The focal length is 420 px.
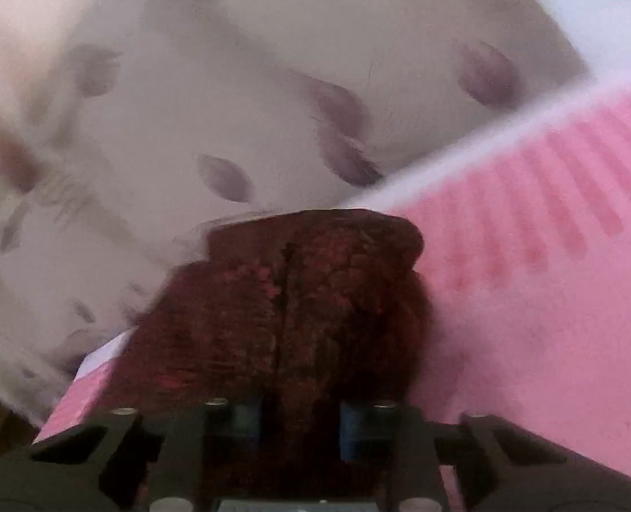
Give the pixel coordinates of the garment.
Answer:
[303,292]

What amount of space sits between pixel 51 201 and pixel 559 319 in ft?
2.022

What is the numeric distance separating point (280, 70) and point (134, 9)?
193 millimetres

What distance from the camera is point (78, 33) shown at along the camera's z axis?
0.407m

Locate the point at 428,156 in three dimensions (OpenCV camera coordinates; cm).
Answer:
(11.4, -10.1, 41.0)

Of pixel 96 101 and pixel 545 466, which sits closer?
pixel 545 466

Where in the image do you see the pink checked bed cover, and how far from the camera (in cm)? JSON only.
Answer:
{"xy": [588, 275], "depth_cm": 18.5}

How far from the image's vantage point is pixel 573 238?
21.0 cm

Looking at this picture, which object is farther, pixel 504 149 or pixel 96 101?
pixel 96 101

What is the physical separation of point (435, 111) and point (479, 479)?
1.235ft

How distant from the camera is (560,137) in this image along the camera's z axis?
286mm

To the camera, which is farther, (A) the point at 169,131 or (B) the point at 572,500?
(A) the point at 169,131

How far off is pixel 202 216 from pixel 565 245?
45.3 centimetres

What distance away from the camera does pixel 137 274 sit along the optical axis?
643 millimetres

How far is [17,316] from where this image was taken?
749 mm

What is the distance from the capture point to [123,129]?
0.486 m

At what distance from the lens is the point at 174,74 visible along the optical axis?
428mm

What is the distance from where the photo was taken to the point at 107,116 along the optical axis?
1.563 ft

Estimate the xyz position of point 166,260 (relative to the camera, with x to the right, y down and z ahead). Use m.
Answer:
(-0.224, 0.005, 0.614)
